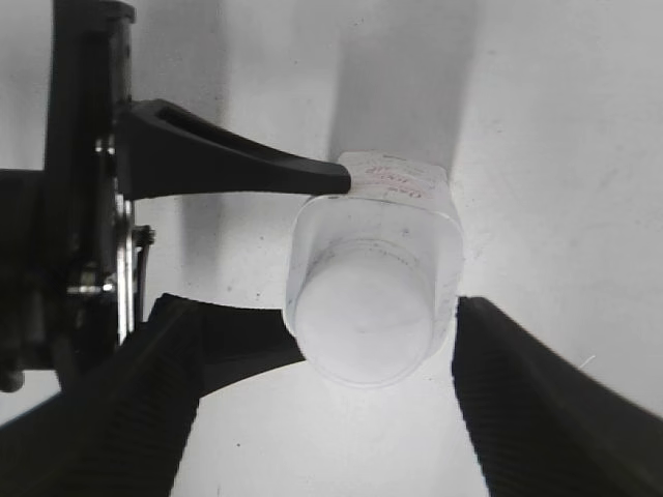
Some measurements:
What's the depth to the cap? around 0.133 m
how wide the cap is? around 0.036 m
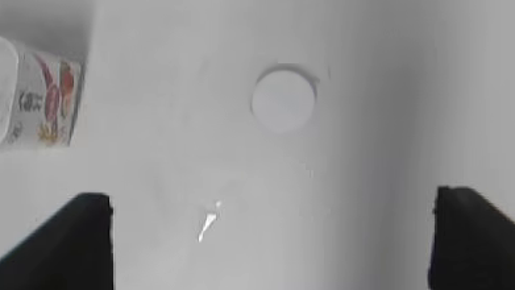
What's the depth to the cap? around 0.399 m
